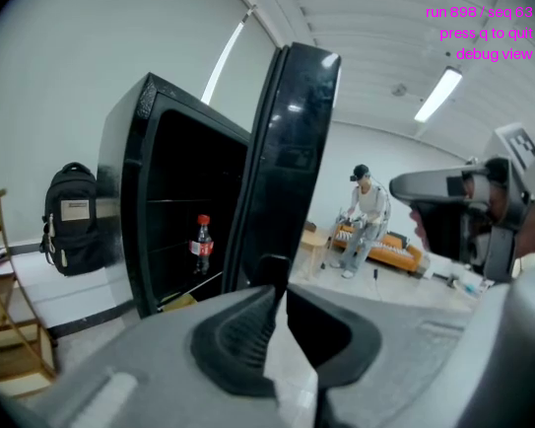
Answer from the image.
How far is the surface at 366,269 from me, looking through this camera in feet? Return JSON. {"estimate_ft": 7.1}
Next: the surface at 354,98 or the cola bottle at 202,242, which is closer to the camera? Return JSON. {"estimate": "cola bottle at 202,242"}
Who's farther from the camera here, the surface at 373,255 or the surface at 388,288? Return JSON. {"estimate": "surface at 373,255"}
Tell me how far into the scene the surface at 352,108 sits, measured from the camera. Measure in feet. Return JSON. {"estimate_ft": 8.0}
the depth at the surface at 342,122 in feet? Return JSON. {"estimate_ft": 9.4}
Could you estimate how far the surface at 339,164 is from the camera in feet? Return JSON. {"estimate_ft": 9.9}
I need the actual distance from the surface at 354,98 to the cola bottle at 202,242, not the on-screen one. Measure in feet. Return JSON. {"estimate_ft": 11.0}
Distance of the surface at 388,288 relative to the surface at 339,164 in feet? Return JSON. {"estimate_ft": 8.6}
